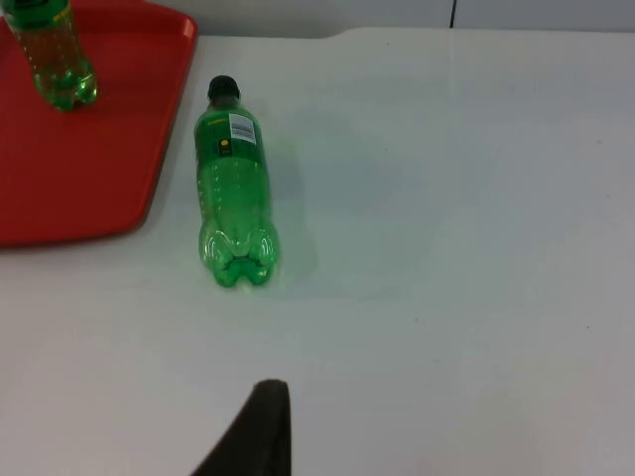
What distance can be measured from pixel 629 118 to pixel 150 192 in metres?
0.47

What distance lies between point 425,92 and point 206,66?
0.801ft

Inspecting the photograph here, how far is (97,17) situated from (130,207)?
1.035 feet

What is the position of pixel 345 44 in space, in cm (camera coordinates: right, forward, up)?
(3.4, 70.4, 24.5)

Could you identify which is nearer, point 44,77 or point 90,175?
point 90,175

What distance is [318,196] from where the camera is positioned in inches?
21.50

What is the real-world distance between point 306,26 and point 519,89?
10.26 inches

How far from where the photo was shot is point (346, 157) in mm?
579

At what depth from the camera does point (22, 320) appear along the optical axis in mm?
469

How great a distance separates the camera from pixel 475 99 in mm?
629

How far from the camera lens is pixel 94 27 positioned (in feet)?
2.39

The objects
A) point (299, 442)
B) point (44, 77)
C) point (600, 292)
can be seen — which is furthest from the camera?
point (44, 77)

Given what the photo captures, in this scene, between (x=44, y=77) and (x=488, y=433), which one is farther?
(x=44, y=77)

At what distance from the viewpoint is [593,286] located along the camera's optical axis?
1.555 feet

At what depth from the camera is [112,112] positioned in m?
0.63

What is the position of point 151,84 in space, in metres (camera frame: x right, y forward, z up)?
(-0.178, 0.657, 0.184)

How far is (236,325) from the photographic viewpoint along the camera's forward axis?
1.510ft

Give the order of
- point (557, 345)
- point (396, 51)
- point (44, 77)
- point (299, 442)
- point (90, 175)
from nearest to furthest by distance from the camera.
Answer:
point (299, 442)
point (557, 345)
point (90, 175)
point (44, 77)
point (396, 51)

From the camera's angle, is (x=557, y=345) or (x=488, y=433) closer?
(x=488, y=433)

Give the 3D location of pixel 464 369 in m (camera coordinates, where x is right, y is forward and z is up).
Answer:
(0.105, 0.431, -0.081)

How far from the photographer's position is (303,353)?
1.453 ft

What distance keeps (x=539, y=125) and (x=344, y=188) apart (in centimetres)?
21.0

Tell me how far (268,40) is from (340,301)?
1.263ft
